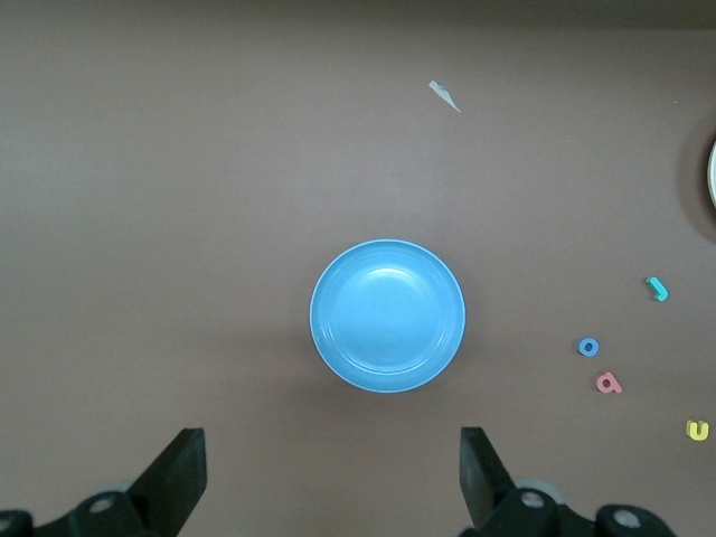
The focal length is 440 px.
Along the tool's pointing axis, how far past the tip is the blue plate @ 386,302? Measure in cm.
roughly 40.3 centimetres
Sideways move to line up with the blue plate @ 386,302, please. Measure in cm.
right by 4.2 centimetres
